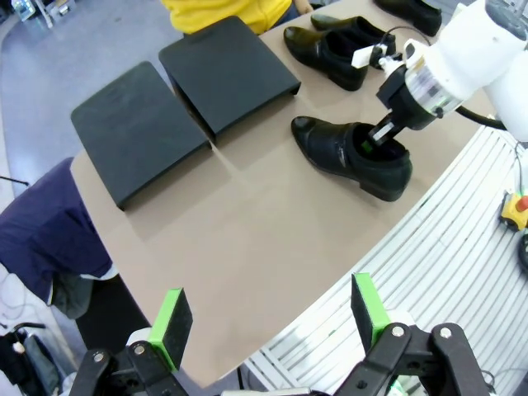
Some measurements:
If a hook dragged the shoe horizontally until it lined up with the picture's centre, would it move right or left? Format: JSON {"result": "left"}
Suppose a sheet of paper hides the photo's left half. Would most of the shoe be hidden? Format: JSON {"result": "no"}
